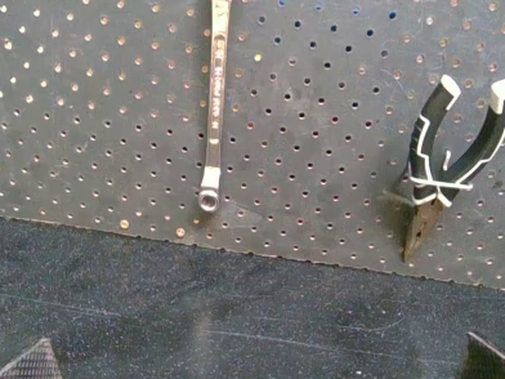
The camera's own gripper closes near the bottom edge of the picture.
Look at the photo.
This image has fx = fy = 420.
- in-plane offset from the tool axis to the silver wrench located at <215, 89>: 4 centimetres to the left, then 1 centimetre up
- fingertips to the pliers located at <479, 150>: 25 centimetres
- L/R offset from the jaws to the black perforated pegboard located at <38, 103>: 19 centimetres to the left
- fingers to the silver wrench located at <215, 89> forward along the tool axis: 25 centimetres
